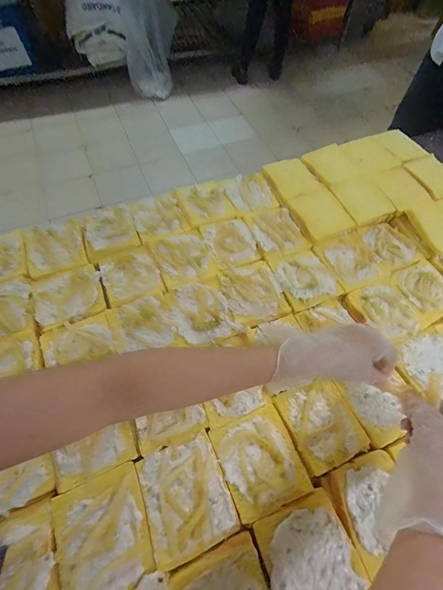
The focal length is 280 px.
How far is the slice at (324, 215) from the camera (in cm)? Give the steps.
Opposite edges: (302, 194), (334, 237)
Real span ≈ 9.3 cm
Span in the image = √((334 − 302)² + (237 − 194)²) = 54 px
Depth = focal length × real span / span in the image = 280 × 9.3 / 54 = 48.2 cm
